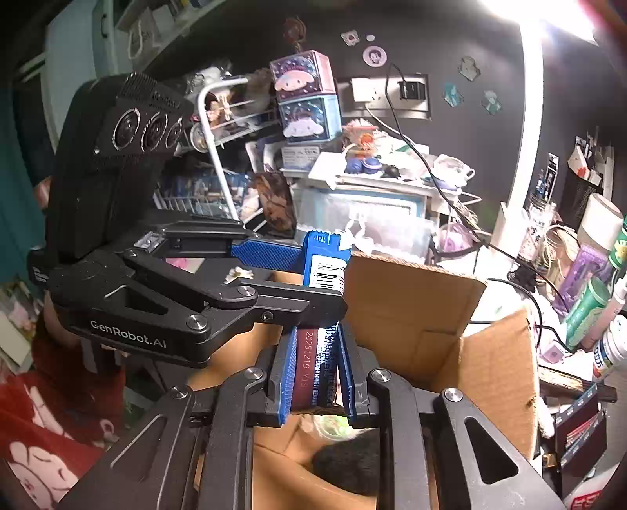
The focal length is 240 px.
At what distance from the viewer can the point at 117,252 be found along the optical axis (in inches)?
3.45

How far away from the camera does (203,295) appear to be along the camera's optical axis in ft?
0.285

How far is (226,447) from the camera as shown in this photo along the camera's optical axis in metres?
0.046

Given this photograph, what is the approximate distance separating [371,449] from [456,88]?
0.563 meters

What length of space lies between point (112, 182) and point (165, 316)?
0.068m

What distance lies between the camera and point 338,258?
14.5cm

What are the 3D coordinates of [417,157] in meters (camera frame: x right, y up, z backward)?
(0.194, 0.203, -0.384)

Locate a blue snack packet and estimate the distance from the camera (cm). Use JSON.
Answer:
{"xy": [324, 275], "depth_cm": 13.6}

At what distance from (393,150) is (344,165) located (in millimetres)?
132

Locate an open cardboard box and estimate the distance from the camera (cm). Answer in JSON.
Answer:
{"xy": [415, 314], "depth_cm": 19.1}

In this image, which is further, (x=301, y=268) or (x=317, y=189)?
(x=317, y=189)

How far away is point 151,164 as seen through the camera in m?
0.106

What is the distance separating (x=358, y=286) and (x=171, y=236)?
148mm

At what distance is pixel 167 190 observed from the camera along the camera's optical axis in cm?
60.4

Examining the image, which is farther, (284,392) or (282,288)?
(282,288)

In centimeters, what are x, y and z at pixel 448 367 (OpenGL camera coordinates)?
(13.0, -9.5, -19.2)

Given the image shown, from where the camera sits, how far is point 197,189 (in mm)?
543

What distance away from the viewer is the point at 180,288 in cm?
8.8
